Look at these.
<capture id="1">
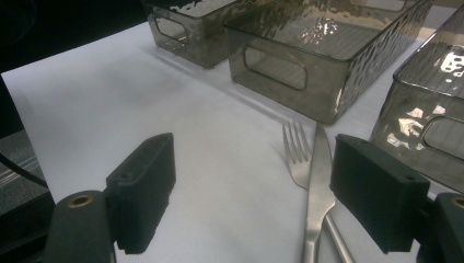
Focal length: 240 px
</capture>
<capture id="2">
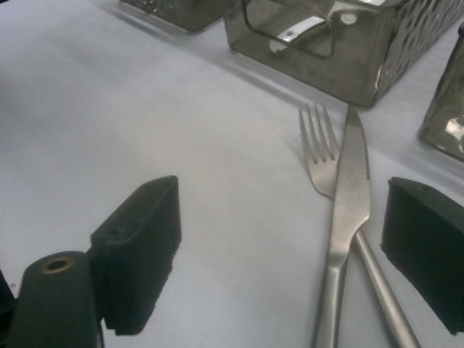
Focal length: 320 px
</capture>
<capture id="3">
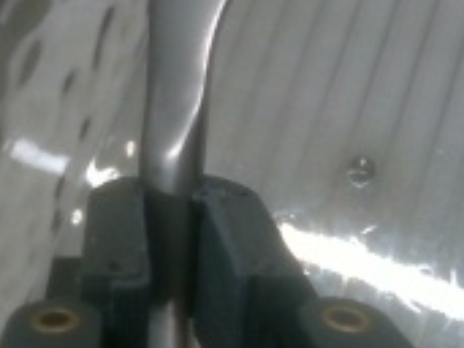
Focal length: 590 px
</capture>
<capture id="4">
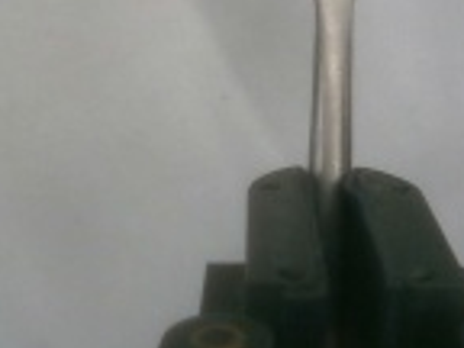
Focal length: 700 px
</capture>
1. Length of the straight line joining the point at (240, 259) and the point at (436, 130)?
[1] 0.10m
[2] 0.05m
2
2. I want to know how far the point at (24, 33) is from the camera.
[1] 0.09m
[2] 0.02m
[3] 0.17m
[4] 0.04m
3
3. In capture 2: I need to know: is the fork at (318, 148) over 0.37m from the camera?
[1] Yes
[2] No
2
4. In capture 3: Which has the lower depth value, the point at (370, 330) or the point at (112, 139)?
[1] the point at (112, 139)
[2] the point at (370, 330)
2
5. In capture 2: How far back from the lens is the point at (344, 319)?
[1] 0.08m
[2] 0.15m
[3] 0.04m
2
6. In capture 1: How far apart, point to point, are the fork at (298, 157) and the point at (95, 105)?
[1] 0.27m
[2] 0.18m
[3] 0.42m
1
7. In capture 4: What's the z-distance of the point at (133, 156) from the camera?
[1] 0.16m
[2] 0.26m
1
